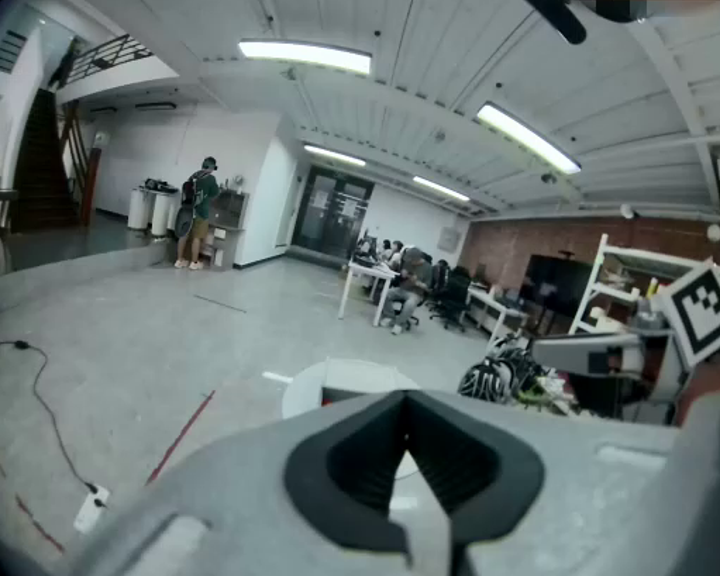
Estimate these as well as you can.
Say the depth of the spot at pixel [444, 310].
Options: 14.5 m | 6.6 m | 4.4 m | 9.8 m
4.4 m
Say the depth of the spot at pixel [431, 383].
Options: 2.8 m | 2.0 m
2.0 m
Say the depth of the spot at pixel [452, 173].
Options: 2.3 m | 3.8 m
3.8 m
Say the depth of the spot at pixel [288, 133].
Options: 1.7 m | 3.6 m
3.6 m
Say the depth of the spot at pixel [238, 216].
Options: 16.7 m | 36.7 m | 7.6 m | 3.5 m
3.5 m
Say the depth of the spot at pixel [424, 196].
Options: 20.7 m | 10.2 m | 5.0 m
5.0 m
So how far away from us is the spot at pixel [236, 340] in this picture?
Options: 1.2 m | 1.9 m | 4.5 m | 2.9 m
1.9 m
